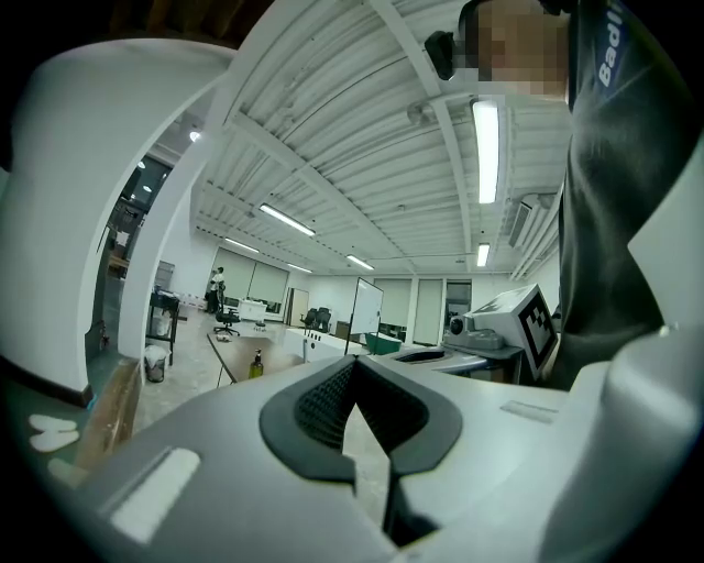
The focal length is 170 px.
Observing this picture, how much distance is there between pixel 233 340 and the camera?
1.138 meters

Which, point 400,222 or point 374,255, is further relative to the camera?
point 374,255

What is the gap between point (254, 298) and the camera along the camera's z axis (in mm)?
5426

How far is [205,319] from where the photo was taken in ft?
12.590

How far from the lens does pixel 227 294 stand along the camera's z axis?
502.9 cm

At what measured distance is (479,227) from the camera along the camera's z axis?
8.021 feet

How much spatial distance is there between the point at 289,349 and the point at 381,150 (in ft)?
11.946

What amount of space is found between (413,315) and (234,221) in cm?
579.0

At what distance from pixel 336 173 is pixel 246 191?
1840 millimetres

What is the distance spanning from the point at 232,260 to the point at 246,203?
3137 mm

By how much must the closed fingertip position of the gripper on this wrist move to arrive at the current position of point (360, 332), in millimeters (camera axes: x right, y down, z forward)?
(101, 910, 2488)

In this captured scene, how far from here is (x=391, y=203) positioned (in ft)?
8.108

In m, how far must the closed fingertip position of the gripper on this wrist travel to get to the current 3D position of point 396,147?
2.047

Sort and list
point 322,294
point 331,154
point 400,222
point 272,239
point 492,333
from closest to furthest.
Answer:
1. point 492,333
2. point 331,154
3. point 400,222
4. point 272,239
5. point 322,294

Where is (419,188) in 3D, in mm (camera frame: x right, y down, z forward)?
(904, -1167, 2034)

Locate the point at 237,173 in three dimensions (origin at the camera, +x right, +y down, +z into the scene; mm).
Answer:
(-1888, -1632, 2108)

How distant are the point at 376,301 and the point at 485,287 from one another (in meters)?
3.290

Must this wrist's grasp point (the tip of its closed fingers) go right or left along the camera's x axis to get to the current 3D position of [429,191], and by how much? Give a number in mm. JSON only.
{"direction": "right", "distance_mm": 1046}

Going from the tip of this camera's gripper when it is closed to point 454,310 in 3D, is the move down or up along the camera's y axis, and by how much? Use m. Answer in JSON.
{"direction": "down", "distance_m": 1.019}

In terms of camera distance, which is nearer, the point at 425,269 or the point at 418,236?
the point at 418,236

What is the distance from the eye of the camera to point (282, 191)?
100.41 inches

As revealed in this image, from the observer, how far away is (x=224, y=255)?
492.0 cm

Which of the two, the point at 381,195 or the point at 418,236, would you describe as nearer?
the point at 381,195

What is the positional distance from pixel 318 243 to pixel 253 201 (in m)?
2.047

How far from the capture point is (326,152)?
58.78 inches

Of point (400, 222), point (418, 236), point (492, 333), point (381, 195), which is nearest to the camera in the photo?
point (492, 333)

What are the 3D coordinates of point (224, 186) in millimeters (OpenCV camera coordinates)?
(-2415, -1642, 2429)
